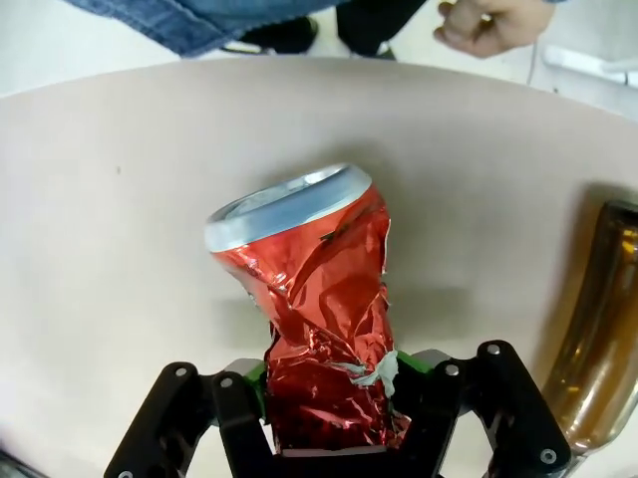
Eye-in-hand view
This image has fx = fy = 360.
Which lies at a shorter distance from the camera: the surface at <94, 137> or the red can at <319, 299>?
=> the red can at <319, 299>
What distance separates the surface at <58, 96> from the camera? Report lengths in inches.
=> 5 in
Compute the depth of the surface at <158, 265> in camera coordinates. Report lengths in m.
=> 0.16 m
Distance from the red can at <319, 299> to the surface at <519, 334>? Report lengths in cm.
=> 12 cm
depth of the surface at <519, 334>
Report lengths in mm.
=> 158 mm
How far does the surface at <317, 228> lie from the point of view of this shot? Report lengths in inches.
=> 4 in
